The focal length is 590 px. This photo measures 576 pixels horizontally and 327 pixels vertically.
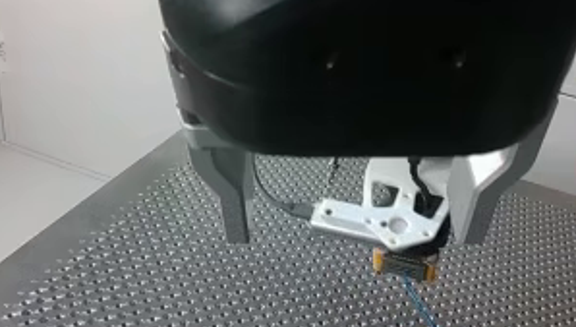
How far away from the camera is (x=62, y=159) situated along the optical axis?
7.202ft

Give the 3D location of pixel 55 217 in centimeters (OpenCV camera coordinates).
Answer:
(-76.7, 18.0, 196.5)

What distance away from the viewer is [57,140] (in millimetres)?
2164

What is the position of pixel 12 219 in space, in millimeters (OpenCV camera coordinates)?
(-886, 182, 1926)

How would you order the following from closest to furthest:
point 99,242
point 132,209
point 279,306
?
point 279,306 < point 99,242 < point 132,209

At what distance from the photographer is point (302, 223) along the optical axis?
0.789 meters

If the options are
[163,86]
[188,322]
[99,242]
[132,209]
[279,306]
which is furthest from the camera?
[163,86]

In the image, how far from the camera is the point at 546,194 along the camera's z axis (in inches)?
38.49

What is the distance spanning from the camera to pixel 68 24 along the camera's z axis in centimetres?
192.8

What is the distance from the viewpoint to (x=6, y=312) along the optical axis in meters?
0.578

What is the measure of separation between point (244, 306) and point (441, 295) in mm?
246

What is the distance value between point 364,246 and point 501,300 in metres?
0.183

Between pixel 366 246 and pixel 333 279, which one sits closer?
pixel 333 279

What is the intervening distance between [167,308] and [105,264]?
0.321 feet

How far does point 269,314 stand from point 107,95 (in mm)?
1536

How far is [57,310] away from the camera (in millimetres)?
589

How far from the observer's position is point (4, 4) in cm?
197.4

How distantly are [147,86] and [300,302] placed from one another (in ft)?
4.617

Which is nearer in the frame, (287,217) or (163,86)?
(287,217)

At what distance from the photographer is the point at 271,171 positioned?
2.943 ft

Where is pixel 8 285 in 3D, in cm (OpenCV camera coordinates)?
(-28.6, 12.5, 60.9)

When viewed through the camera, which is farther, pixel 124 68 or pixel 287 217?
pixel 124 68

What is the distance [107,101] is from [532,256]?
5.137 ft
